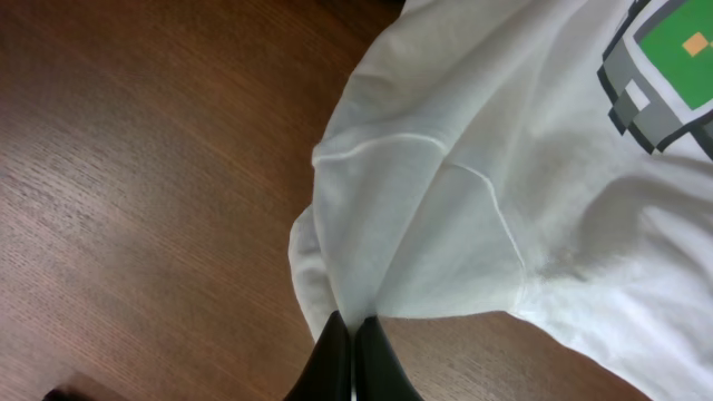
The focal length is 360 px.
(1) In terms of distance to the camera, which is greater: the spot at (x=373, y=363) or the spot at (x=50, y=336)?
Solution: The spot at (x=50, y=336).
(2) Compare the depth of the spot at (x=396, y=325) and the spot at (x=234, y=41); which is closer to the camera?
Solution: The spot at (x=234, y=41).
(3) How far is it from the spot at (x=50, y=336) over to the spot at (x=396, y=325) (inches)?
Solution: 9.7 inches.
(4) Please tell me the depth of the spot at (x=682, y=355) as seen from the camera. [inches]
Solution: 9.4 inches.
(5) So how far away from us is the spot at (x=150, y=124) in this picture (inches)?
Solution: 9.0 inches.
